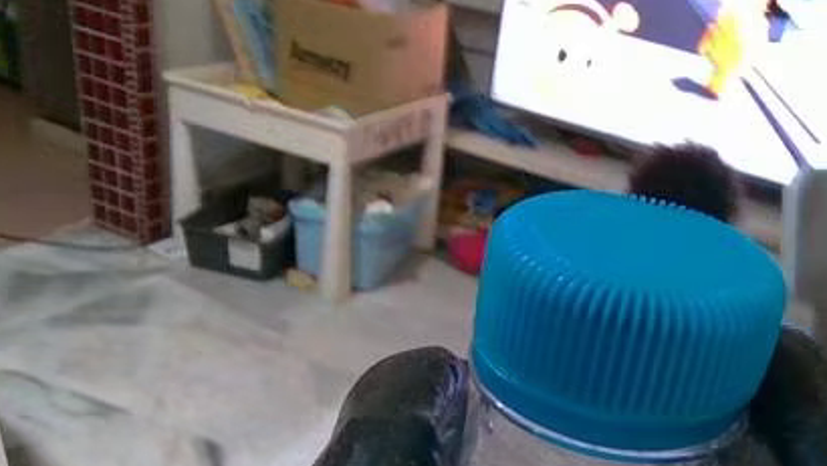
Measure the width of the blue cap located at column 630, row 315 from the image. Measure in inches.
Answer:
approx. 1.1 in
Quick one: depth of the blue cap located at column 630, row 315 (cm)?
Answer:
approx. 6.7 cm
